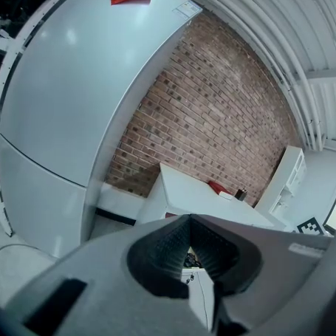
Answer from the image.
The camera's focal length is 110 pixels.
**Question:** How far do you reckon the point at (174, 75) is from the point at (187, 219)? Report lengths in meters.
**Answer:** 1.071

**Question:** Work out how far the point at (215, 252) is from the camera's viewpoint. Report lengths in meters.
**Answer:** 0.071

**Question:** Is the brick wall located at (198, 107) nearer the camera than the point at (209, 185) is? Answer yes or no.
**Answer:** yes

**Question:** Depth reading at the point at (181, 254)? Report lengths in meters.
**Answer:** 0.095

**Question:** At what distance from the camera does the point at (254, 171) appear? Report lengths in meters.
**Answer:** 1.291

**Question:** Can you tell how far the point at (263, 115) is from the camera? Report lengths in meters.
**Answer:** 1.018

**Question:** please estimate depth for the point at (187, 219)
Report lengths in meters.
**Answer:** 0.099

